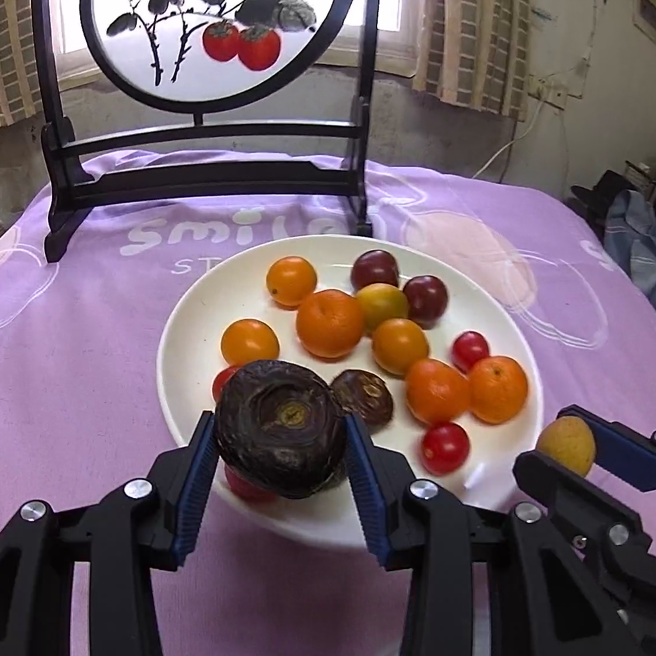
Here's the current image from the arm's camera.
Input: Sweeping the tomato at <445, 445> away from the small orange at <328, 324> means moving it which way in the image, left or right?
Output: right
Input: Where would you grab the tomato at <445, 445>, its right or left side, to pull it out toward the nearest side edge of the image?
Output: right
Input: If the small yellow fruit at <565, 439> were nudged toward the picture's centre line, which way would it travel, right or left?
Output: left
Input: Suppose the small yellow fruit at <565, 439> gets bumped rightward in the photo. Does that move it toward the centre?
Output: no
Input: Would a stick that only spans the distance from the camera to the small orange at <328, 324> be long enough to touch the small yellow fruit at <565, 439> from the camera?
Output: yes
